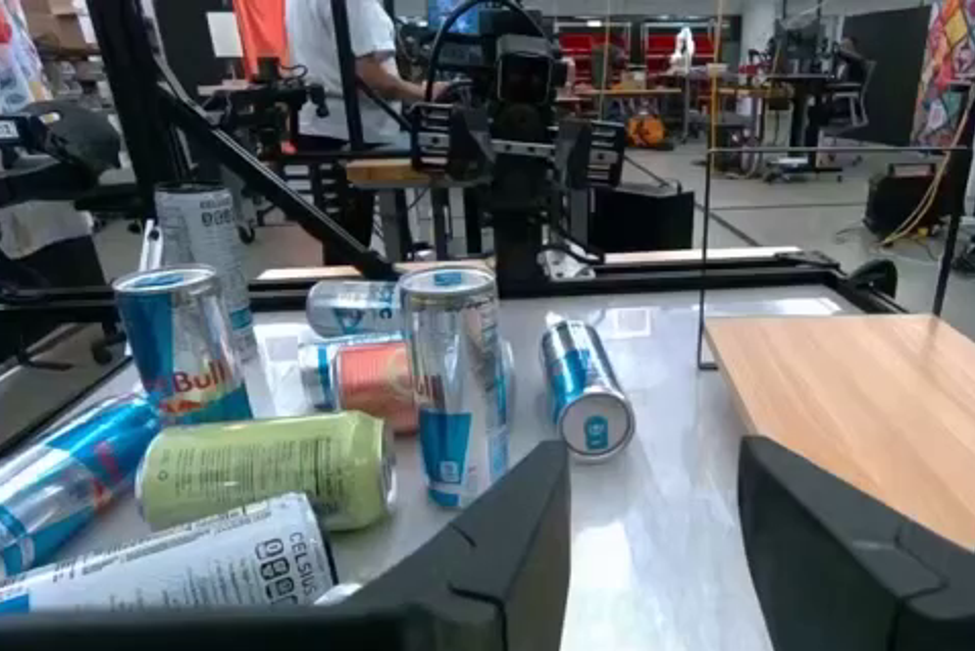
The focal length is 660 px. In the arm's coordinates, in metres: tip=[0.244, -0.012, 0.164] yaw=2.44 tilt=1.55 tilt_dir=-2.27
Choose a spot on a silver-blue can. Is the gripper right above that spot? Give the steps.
Silver-blue can: at (449, 294)
Going straight down, the gripper lands: below the image
Error right in the image ≈ -0.081 m
Error up in the image ≈ 0.222 m
Image right, in the arm's axes = (cos(yaw), sin(yaw)) = (cos(2.44), sin(2.44)) = (-0.764, 0.645)
Image up, in the arm's axes = (-sin(yaw), cos(yaw)) = (-0.645, -0.764)
Move = error right × image right + error up × image up = -0.081 × (-0.764, 0.645) + 0.222 × (-0.645, -0.764) = (-0.081, -0.222) m
Goal = tip + move = (0.244, -0.012) + (-0.081, -0.222) = (0.163, -0.234) m
Length of the move = √((-0.081)² + (-0.222)²) = 0.236 m
Lined up (within 0.02 m)? 0.236 ≥ 0.02, so no
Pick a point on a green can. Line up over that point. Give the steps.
Green can: at (217, 466)
Going straight down, the gripper lands: below the image
Error right in the image ≈ -0.201 m
Error up in the image ≈ 0.195 m
Image right, in the arm's axes = (cos(yaw), sin(yaw)) = (cos(2.44), sin(2.44)) = (-0.764, 0.645)
Image up, in the arm's axes = (-sin(yaw), cos(yaw)) = (-0.645, -0.764)
Move = error right × image right + error up × image up = -0.201 × (-0.764, 0.645) + 0.195 × (-0.645, -0.764) = (0.028, -0.279) m
Goal = tip + move = (0.244, -0.012) + (0.028, -0.279) = (0.272, -0.291) m
Length of the move = √(0.028² + (-0.279)²) = 0.280 m
Already lined up (within 0.02 m)? 0.280 ≥ 0.02, so no
